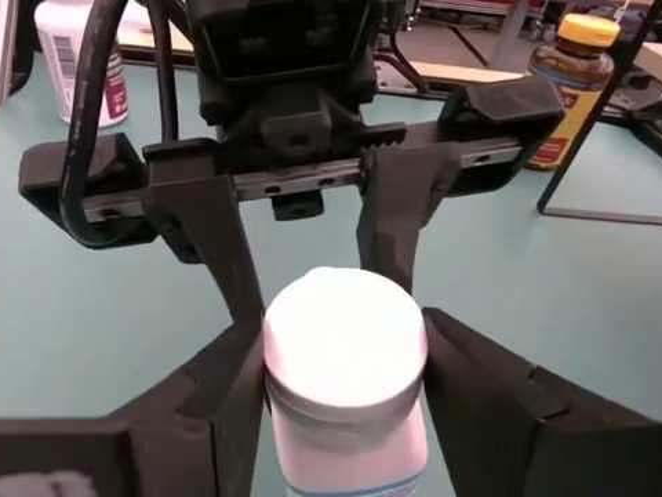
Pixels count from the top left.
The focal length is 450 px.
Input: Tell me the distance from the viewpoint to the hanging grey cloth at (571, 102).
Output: I can't tell, because I don't see any hanging grey cloth.
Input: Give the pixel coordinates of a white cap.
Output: (283, 362)
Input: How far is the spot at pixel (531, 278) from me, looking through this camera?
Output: Looks like 34.4 cm.
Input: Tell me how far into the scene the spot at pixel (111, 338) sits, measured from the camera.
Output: 24.3 cm or so.
